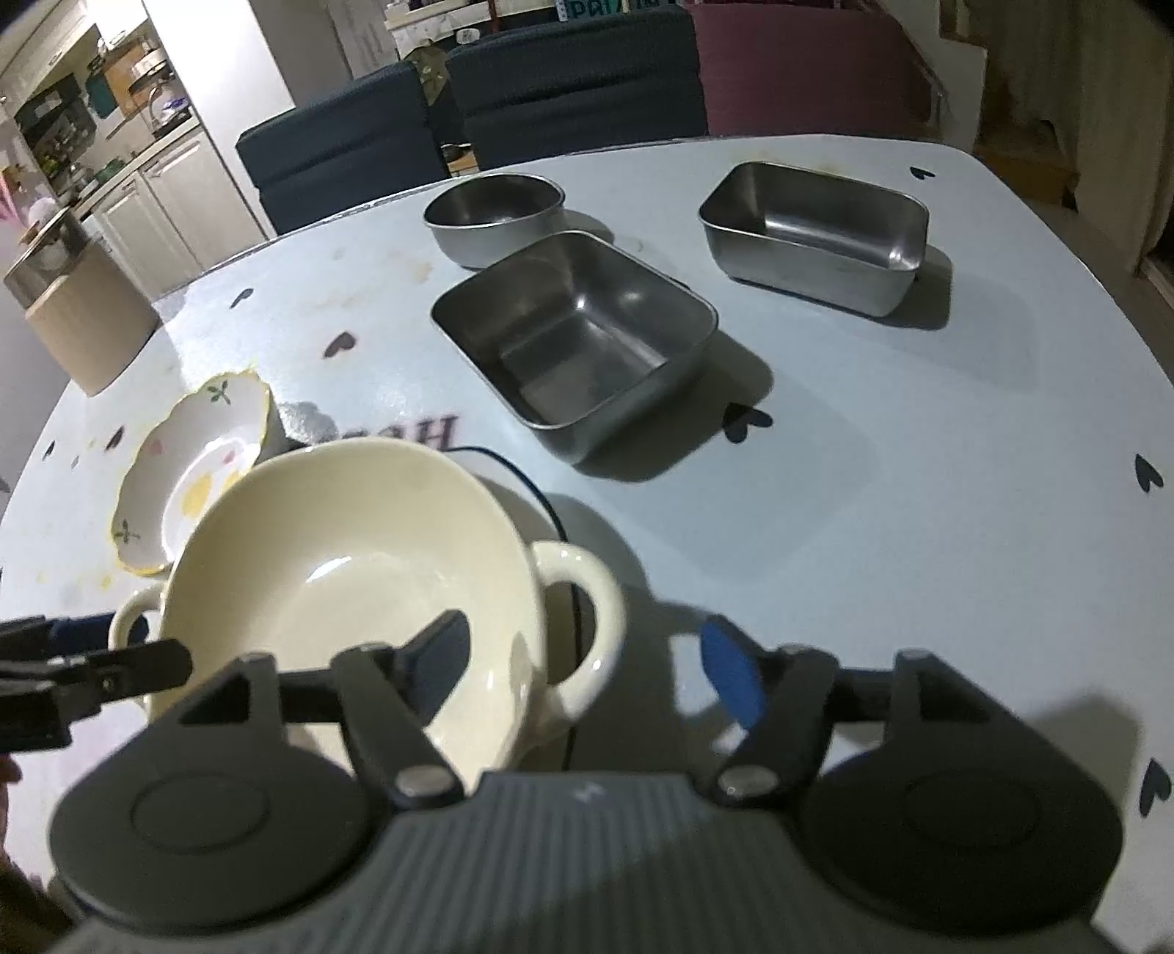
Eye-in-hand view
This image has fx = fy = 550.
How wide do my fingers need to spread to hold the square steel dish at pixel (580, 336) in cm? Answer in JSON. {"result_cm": 11}
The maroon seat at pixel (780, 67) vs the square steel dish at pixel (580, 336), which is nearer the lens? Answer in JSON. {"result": "square steel dish"}
